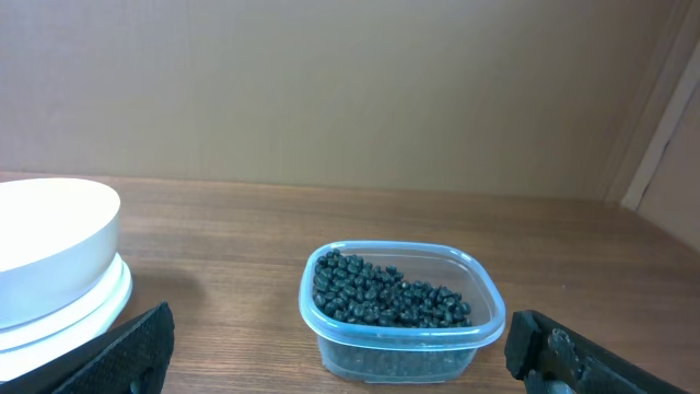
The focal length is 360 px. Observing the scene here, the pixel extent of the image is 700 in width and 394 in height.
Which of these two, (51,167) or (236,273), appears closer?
(236,273)

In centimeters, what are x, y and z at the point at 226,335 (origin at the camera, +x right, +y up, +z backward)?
(-10.9, -12.7, -32.3)

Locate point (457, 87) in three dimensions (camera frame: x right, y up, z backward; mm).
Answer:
(179, 175, -567)

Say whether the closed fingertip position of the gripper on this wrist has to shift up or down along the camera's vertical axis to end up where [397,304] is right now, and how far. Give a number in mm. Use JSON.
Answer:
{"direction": "down", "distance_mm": 56}

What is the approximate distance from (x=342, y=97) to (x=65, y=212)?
1.295ft

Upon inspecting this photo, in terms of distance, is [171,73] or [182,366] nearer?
[182,366]

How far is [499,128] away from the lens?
59.9 centimetres

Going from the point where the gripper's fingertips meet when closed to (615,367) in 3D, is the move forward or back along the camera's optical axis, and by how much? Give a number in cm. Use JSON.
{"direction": "back", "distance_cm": 3.1}

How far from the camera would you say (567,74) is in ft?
1.841

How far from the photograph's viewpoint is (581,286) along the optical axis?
1.389 feet

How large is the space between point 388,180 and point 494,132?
197mm

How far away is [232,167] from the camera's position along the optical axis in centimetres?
62.2

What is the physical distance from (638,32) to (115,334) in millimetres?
731

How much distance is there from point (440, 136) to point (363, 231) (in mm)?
225

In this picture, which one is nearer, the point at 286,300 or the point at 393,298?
the point at 393,298

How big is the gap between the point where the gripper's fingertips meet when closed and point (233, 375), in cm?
24.0

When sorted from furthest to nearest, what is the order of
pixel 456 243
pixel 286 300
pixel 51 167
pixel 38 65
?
1. pixel 51 167
2. pixel 38 65
3. pixel 456 243
4. pixel 286 300

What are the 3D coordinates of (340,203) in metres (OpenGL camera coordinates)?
(-0.009, -0.011, -0.582)

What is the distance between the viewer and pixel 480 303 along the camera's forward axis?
303 mm

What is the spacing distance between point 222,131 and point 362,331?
1.508ft

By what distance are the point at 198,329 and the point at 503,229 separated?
1.434 feet

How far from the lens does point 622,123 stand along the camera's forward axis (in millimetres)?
597

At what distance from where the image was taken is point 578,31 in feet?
1.749

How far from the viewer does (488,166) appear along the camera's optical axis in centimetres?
62.9

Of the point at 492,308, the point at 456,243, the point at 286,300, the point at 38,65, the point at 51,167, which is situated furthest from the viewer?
the point at 51,167

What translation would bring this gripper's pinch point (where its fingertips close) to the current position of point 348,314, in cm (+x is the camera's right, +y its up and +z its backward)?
(0.2, -5.2, -16.6)

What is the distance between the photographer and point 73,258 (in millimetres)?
266
